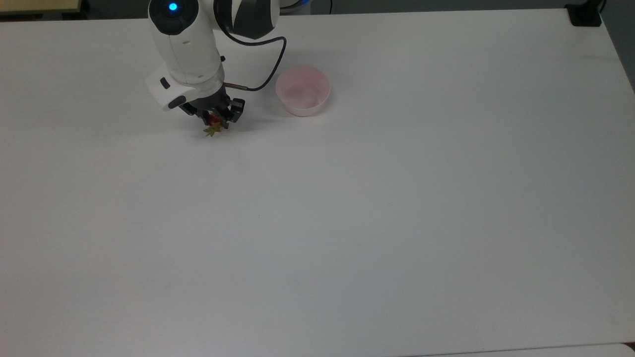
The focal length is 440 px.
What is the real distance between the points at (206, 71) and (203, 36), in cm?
7.6
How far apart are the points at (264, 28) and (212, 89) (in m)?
0.138
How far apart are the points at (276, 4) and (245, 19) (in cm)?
5.3
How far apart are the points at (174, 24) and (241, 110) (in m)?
0.264
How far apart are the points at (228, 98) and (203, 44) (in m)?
0.204
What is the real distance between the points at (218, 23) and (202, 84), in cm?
10.0
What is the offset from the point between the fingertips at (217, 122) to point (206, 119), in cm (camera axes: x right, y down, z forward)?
-1.8, -0.4, -2.0
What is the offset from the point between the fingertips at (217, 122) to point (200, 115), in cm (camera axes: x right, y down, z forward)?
-2.4, -0.8, -4.9
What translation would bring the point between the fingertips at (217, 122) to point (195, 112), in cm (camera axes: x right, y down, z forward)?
-3.5, -1.4, -4.6
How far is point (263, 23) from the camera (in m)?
0.685
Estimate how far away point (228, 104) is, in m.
0.847
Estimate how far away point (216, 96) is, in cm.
78.8
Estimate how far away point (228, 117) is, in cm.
89.5
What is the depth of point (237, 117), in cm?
87.6
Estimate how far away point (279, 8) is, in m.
0.704
